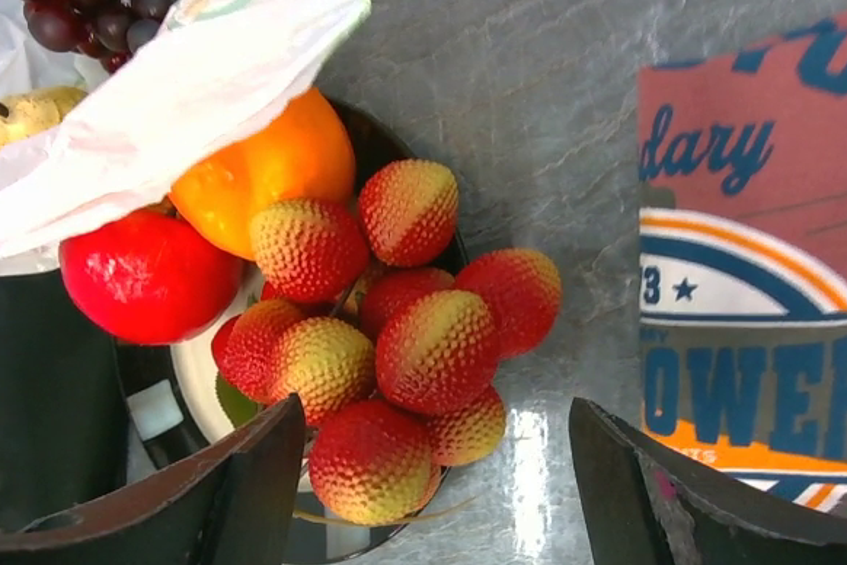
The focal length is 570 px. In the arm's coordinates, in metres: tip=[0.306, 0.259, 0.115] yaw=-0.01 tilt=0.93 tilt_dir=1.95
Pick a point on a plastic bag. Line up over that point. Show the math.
Plastic bag: pixel (237, 48)
Going straight down, the gripper lands at: (472, 400)
Error right in the image ≈ -0.053 m
Error up in the image ≈ 0.100 m
Image right, in the arm's axes = (cos(yaw), sin(yaw)) = (cos(-0.01), sin(-0.01)) = (1.000, -0.010)
Image up, in the arm's axes = (-sin(yaw), cos(yaw)) = (0.010, 1.000)
Move = error right · image right + error up · image up = -0.053 · (1.000, -0.010) + 0.100 · (0.010, 1.000) = (-0.052, 0.101) m
New position = tip + move = (0.306, 0.259) + (-0.052, 0.101) = (0.254, 0.360) m
Length of the move = √((-0.052)² + 0.101²) = 0.114 m
Lined up already (within 0.02 m)? 0.114 ≥ 0.02, so no
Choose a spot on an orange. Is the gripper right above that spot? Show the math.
Orange: pixel (299, 156)
Going straight down, the gripper lands at: (472, 400)
Error right in the image ≈ -0.071 m
Error up in the image ≈ 0.083 m
Image right, in the arm's axes = (cos(yaw), sin(yaw)) = (cos(-0.01), sin(-0.01)) = (1.000, -0.010)
Image up, in the arm's axes = (-sin(yaw), cos(yaw)) = (0.010, 1.000)
Move = error right · image right + error up · image up = -0.071 · (1.000, -0.010) + 0.083 · (0.010, 1.000) = (-0.070, 0.084) m
New position = tip + move = (0.306, 0.259) + (-0.070, 0.084) = (0.236, 0.343) m
Length of the move = √((-0.070)² + 0.084²) = 0.109 m
Lined up (within 0.02 m)? 0.109 ≥ 0.02, so no
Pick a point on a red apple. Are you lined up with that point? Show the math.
Red apple: pixel (150, 281)
Going straight down, the gripper lands at: (472, 400)
Error right in the image ≈ -0.151 m
Error up in the image ≈ 0.041 m
Image right, in the arm's axes = (cos(yaw), sin(yaw)) = (cos(-0.01), sin(-0.01)) = (1.000, -0.010)
Image up, in the arm's axes = (-sin(yaw), cos(yaw)) = (0.010, 1.000)
Move = error right · image right + error up · image up = -0.151 · (1.000, -0.010) + 0.041 · (0.010, 1.000) = (-0.151, 0.043) m
New position = tip + move = (0.306, 0.259) + (-0.151, 0.043) = (0.155, 0.302) m
Length of the move = √((-0.151)² + 0.043²) = 0.157 m
Lined up (within 0.02 m)? 0.157 ≥ 0.02, so no
